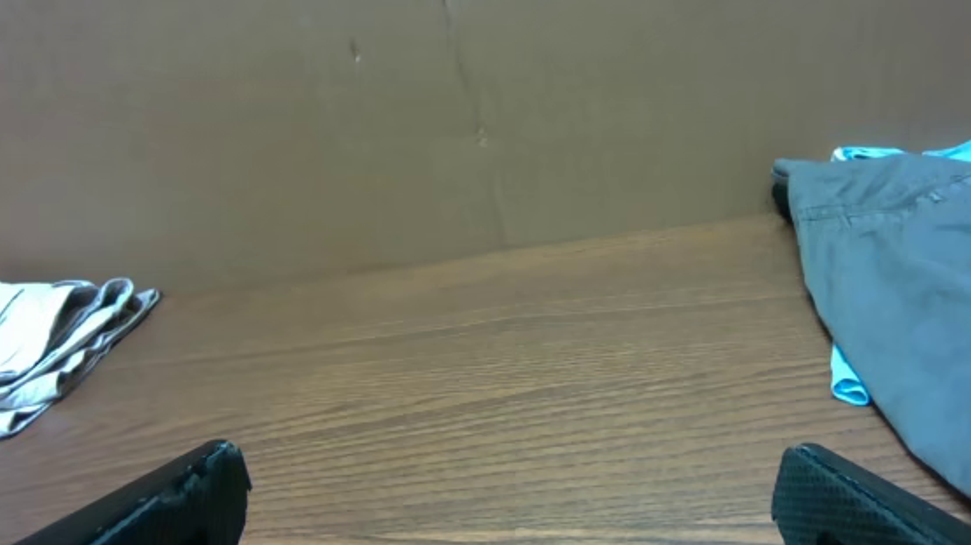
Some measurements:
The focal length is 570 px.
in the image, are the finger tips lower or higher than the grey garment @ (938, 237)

lower

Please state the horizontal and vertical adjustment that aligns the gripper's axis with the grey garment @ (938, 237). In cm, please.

30.2 to the right, 7.7 down

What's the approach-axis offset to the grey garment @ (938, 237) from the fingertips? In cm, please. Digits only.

30.1

